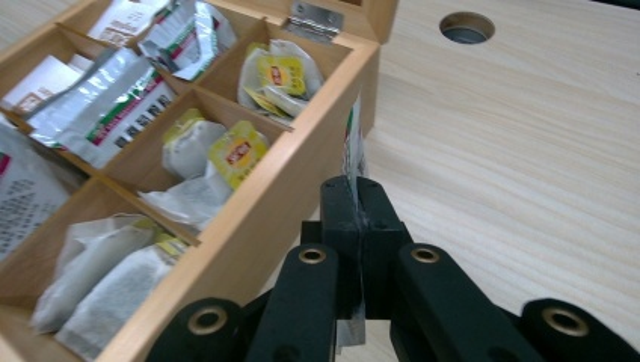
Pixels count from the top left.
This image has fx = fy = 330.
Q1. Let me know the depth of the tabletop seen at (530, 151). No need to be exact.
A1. 23 centimeters

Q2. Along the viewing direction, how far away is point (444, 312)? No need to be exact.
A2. 5 centimeters

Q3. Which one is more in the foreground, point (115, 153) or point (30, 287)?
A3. point (30, 287)

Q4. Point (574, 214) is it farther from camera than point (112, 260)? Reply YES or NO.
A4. YES

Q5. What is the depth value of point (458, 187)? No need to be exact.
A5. 22 centimeters

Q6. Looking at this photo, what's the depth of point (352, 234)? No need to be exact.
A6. 8 centimeters

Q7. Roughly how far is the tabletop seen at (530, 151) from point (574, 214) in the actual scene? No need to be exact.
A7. 5 centimeters

